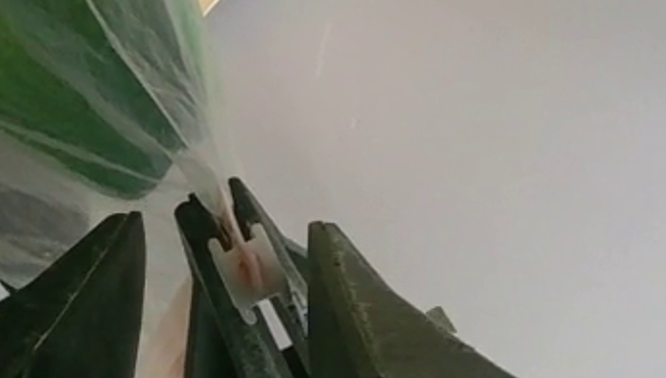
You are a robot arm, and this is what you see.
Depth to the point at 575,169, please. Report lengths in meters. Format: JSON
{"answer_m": 0.79}
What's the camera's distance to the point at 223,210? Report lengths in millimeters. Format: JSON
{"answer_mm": 164}
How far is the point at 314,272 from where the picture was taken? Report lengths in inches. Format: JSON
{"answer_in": 5}
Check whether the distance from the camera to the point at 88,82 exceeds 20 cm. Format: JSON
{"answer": false}
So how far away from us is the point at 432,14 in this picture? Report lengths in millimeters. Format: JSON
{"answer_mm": 830}
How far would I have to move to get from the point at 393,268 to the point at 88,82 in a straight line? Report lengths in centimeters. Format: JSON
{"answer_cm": 68}
